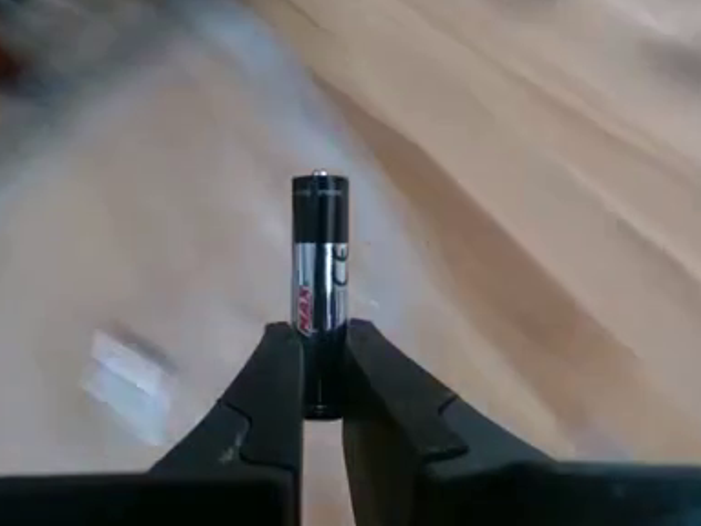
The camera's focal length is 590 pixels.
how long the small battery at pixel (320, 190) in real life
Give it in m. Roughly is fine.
That's around 0.04 meters.
